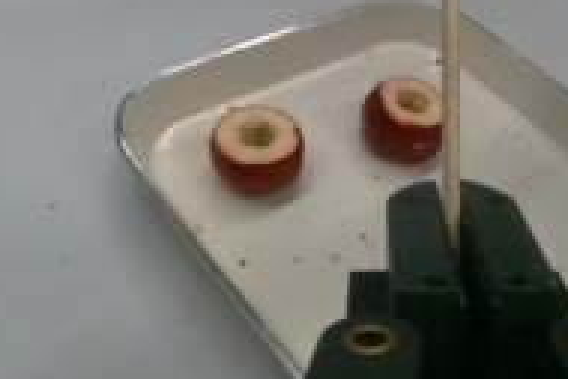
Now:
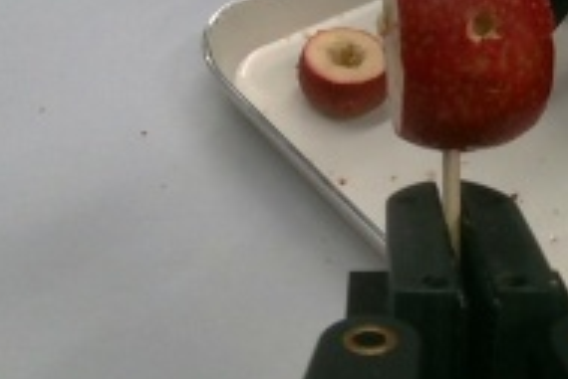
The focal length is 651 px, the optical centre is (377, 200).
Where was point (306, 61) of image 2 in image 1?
[217, 140]
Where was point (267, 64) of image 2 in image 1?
[183, 138]
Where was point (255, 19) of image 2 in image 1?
[173, 94]
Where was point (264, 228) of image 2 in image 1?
[157, 311]
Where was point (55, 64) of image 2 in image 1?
out of view
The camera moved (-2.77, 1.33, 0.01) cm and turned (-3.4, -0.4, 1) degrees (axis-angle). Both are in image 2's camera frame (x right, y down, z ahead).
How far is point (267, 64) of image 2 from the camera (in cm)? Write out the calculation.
In image 1: (183, 138)
Lens distortion: small
Corrected for the turn = (183, 138) rotated by (3.4, 0.4, -1) degrees = (185, 102)
Disparity in x = 185 - 267 = -82 px
Pixels from centre = 185 - 377 = -192 px
Depth = (focal length · move right - pixels from centre · move ahead) / disparity = (651 · (-2.77) - (-192) · 0.01) / (-82) = (-1803.27 - (-1.92)) / (-82) = -1801.35 / (-82) = 22.0 cm
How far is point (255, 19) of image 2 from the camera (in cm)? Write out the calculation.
In image 1: (173, 94)
Lens distortion: small
Corrected for the turn = (173, 94) rotated by (3.4, 0.4, -1) degrees = (174, 58)
Disparity in x = 174 - 255 = -81 px
Pixels from centre = 174 - 377 = -203 px
Depth = (focal length · move right - pixels from centre · move ahead) / disparity = (651 · (-2.77) - (-203) · 0.01) / (-81) = (-1803.27 - (-2.03)) / (-81) = -1801.24 / (-81) = 22.2 cm
